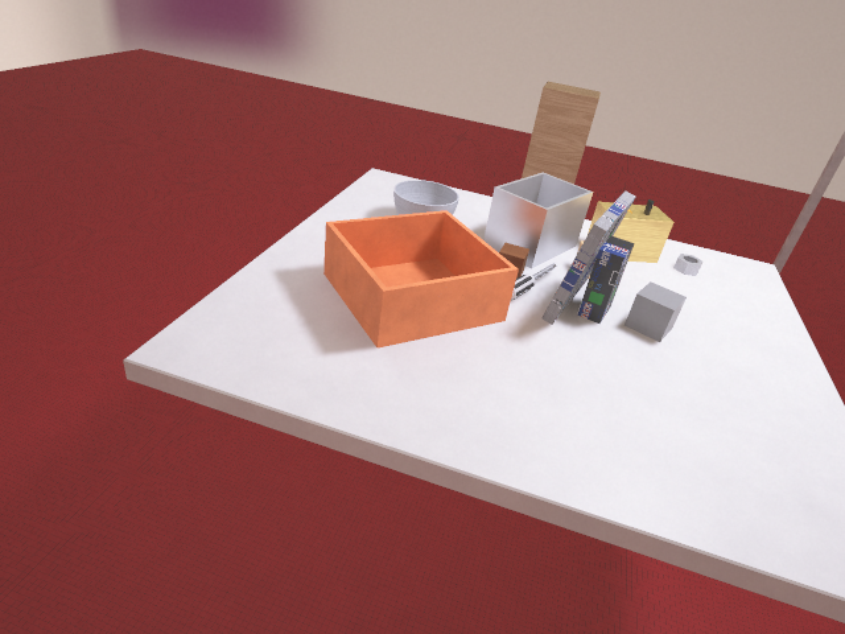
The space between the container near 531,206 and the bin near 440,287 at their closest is 10 centimetres.
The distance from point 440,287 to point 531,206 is 28 centimetres.
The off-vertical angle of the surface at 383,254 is 0°.
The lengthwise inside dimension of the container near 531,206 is 13 centimetres.
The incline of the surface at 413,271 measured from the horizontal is 0°.
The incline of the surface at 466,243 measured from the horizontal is 90°.
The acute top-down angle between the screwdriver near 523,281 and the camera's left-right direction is 50°.
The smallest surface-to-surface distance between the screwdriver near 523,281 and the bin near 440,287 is 3 centimetres.
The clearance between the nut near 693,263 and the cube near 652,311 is 19 centimetres.
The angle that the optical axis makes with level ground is 33°.
